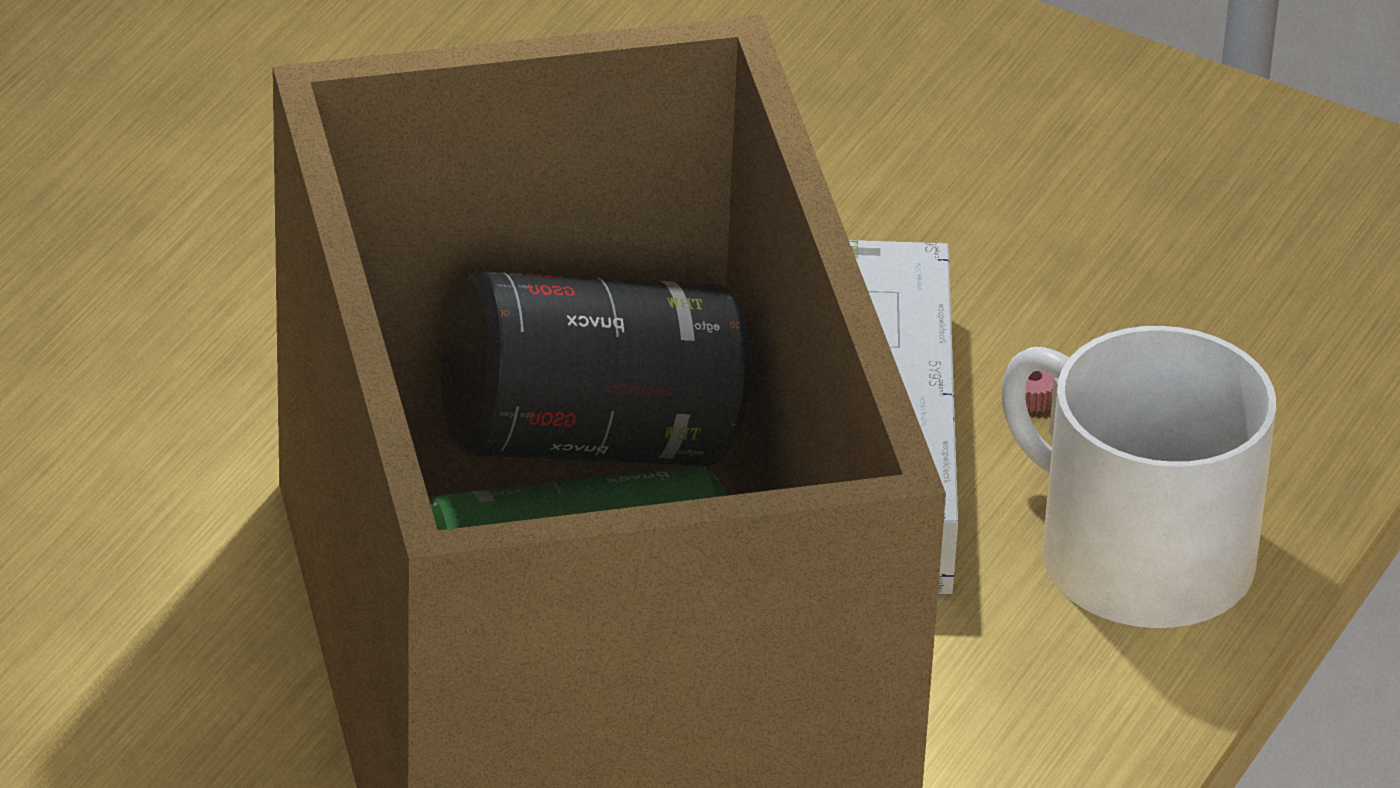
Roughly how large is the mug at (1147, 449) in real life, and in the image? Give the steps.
Actual size: about 12.5 cm
Endpoints: (1124, 329), (1183, 625)
Apparent size = sqrt((1183 - 1124)^2 + (625 - 329)^2) = 302 px
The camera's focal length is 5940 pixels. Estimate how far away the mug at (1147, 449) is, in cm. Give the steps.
Depth = focal length * actual size / apparent size = 5940 * 12.5 / 302 = 245.9 cm
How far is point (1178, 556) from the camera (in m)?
2.429
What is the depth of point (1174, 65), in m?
2.753
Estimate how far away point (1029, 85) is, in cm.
273.7
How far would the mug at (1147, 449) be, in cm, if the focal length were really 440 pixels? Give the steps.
Depth = focal length * actual size / apparent size = 440 * 12.5 / 302 = 18.2 cm
